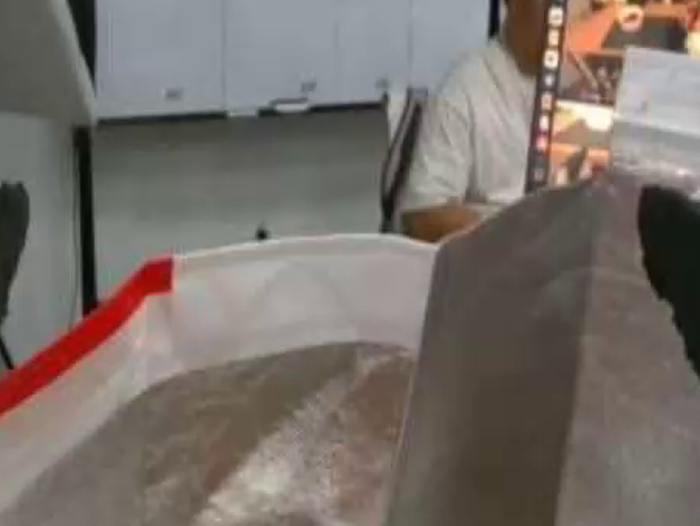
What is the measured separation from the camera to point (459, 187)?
1.94 meters

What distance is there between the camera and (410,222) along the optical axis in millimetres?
1896

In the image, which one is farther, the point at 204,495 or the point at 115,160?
the point at 115,160

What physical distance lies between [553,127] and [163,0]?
175.0 cm

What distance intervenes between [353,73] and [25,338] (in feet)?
4.86

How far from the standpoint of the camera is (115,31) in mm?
2556

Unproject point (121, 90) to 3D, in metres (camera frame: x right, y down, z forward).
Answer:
(-0.809, -0.459, 2.588)

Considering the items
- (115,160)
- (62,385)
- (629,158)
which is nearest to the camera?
(62,385)

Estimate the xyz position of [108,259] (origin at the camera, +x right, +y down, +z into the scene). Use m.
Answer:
(-0.935, -0.013, 2.856)

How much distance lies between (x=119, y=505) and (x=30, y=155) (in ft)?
8.96

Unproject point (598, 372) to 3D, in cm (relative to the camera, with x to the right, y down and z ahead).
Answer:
(9.3, 3.0, 29.4)

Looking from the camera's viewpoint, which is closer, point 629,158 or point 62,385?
point 62,385

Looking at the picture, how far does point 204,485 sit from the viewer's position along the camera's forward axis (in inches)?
10.41

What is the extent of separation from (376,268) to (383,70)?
2.85 metres

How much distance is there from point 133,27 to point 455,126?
1.26 m

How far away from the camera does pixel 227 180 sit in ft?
9.82

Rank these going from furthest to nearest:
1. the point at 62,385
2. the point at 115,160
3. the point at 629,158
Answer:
1. the point at 115,160
2. the point at 629,158
3. the point at 62,385

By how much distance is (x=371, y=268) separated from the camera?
0.894ft

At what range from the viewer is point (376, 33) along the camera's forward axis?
9.874 ft

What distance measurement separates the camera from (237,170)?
300.4 cm

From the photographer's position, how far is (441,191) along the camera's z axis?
6.323 feet

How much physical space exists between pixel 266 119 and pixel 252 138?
8.0cm
